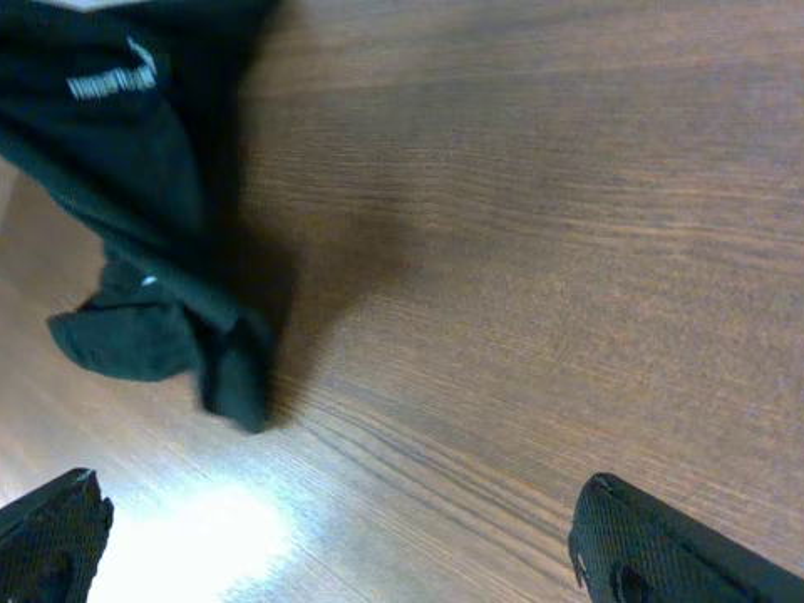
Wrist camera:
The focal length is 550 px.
### For the next grasp on the small white logo at pixel x=89, y=86, shift left or shift right? Answer in a sentence.
To grasp the small white logo at pixel x=89, y=86, the jaws have to slide left.

### In the gripper's own frame, where vertically is the small white logo at pixel x=89, y=86 compared with the gripper's line of pointing? Answer in a sentence.
In gripper coordinates, the vertical delta from the gripper's pointing axis to the small white logo at pixel x=89, y=86 is 5.2 centimetres up.

### tcp to the small white logo at pixel x=89, y=86 along the approach axis, how far
Answer in a sentence.
Only counting the approach direction, the small white logo at pixel x=89, y=86 is forward of the fingertip plane by 29.3 centimetres.

